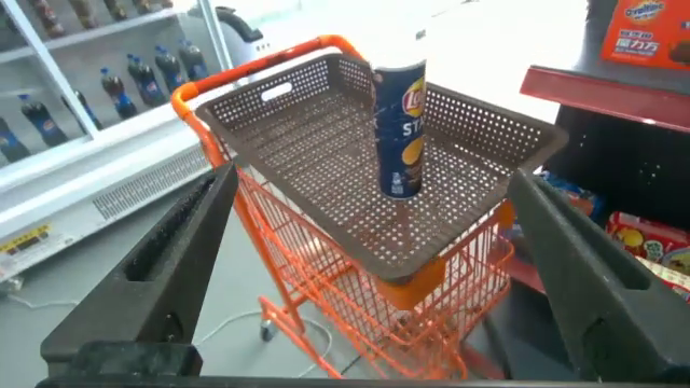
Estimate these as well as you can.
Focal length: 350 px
To grasp the can at pixel (399, 82), the gripper must open about 6 centimeters.
Of the can at pixel (399, 82) and the orange box at pixel (648, 36), the more distant from the viewpoint is the orange box.
Measured in 3D, the distance from the can at pixel (399, 82) to the orange box at pixel (648, 36) is 38 centimeters.
